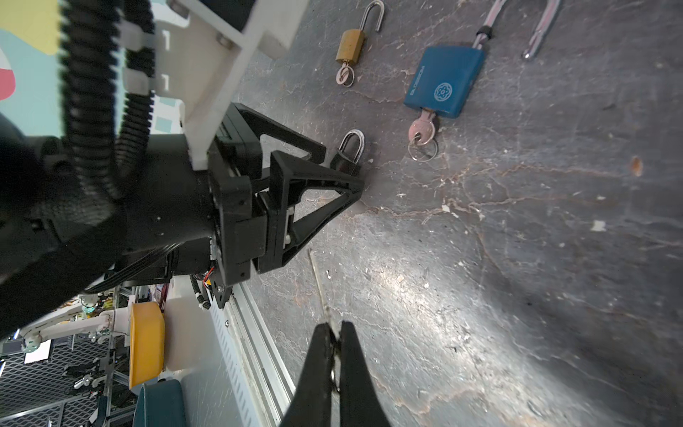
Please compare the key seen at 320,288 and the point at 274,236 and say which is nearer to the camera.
point at 274,236

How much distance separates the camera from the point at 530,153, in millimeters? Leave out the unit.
121

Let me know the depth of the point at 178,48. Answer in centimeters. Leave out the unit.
10

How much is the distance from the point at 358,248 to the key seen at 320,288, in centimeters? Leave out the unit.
5

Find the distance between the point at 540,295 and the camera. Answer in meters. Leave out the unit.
0.11

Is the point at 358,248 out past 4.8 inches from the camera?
yes

